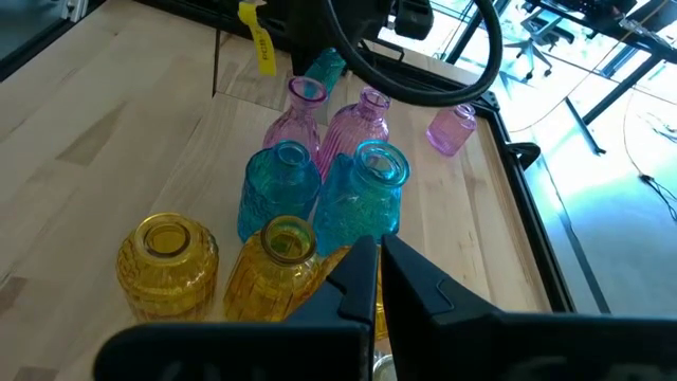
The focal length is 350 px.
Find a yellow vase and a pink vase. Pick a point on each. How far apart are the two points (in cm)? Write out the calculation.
Yellow vase: at (167, 255), depth ≈ 20.3 cm
Pink vase: at (358, 125), depth ≈ 32.6 cm
Difference across the image ≈ 15.4 cm
Depth difference = 32.6 - 20.3 = 12.3 cm
Distance = √(difference across the image² + depth difference²) = √(15.4² + 12.3²) = 19.7 cm
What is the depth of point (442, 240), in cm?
47.0
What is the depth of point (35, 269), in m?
0.293
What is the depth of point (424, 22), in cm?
26.4
